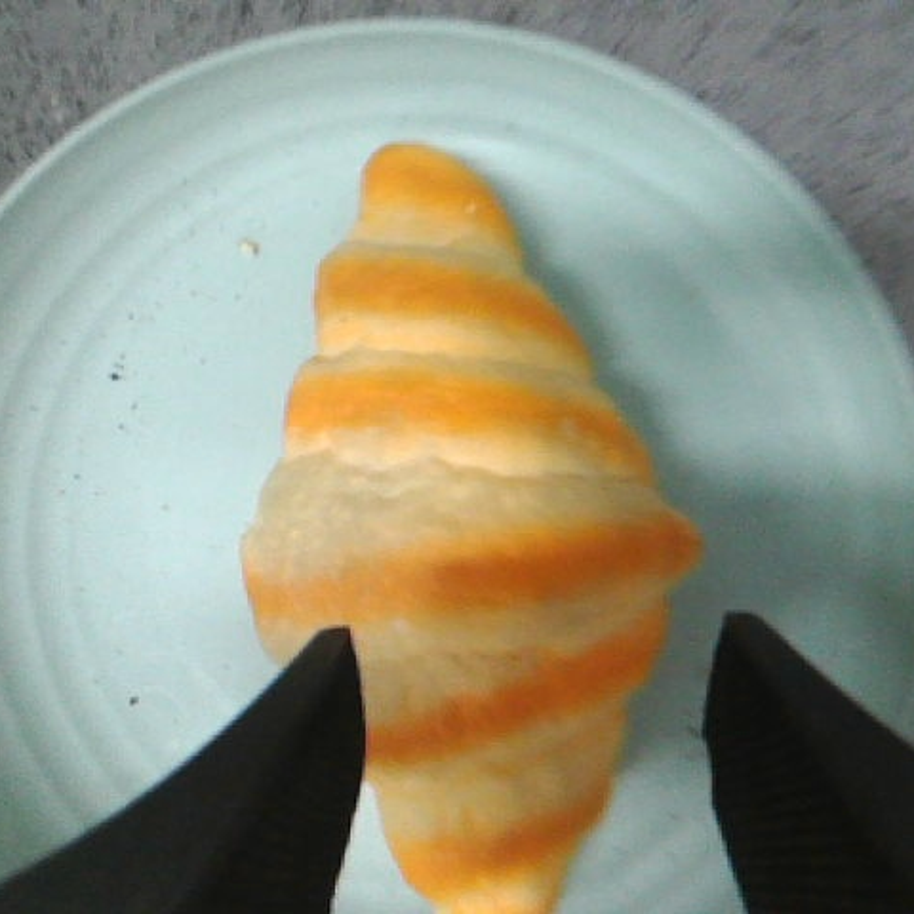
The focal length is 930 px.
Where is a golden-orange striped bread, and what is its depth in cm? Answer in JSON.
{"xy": [463, 509], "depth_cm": 16.0}
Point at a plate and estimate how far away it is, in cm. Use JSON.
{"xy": [120, 332], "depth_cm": 20.8}
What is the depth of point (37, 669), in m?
0.189
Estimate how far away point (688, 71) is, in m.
0.240
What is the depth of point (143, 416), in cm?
20.6
